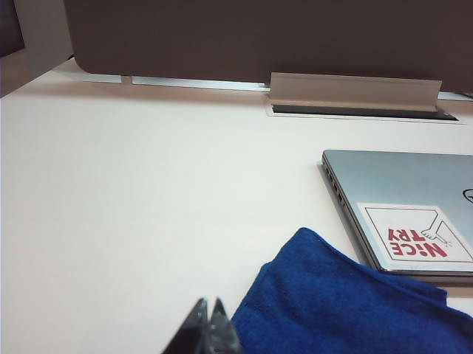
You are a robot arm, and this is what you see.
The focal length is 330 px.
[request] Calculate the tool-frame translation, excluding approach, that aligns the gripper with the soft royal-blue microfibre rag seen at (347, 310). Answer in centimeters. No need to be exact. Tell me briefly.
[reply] Shift 9 cm right and 13 cm down.
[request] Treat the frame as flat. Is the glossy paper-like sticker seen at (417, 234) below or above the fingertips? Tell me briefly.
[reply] The glossy paper-like sticker seen at (417, 234) appears above the fingertips in the frame.
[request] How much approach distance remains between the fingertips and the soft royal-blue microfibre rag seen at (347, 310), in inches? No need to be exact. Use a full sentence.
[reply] The forward offset of the soft royal-blue microfibre rag seen at (347, 310) from the gripper's fingertips along the approach axis is 4 in.
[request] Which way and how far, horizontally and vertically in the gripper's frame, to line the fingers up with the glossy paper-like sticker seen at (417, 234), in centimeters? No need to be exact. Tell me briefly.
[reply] It's 18 cm right and 13 cm down.
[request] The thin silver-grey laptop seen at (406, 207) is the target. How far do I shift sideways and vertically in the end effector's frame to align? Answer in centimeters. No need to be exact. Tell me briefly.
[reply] The gripper should go 18 cm right and 13 cm down.
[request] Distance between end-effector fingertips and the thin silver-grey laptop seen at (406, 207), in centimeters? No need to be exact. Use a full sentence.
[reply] The thin silver-grey laptop seen at (406, 207) is located 33 cm from the end effector's fingertips.
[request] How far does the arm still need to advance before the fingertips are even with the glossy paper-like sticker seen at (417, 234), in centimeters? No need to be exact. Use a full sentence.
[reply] To be level with the glossy paper-like sticker seen at (417, 234), the gripper must still advance 20 cm.
